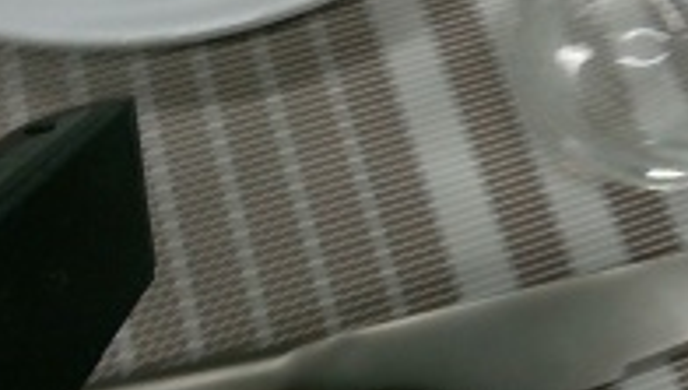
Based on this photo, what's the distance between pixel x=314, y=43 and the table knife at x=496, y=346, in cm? Approximately 7.3 centimetres.
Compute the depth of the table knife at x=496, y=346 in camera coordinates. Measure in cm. The table knife at x=496, y=346 sits about 14.2 centimetres away.
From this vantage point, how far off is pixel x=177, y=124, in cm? 16.2 centimetres from the camera.
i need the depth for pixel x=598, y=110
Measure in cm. 15.4 centimetres, roughly.
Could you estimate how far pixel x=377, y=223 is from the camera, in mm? Pixel x=377, y=223 sits about 154 millimetres away.
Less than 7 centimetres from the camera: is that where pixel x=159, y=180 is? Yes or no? No.
